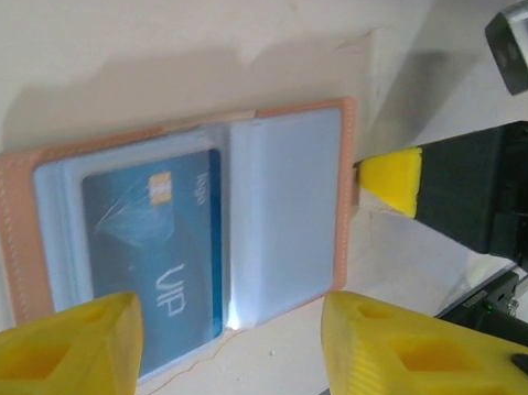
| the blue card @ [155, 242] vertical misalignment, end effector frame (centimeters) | down by 2.3 |
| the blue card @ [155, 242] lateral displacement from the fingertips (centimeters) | left by 2.6 |
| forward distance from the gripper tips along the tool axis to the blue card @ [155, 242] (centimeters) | 5.5 |
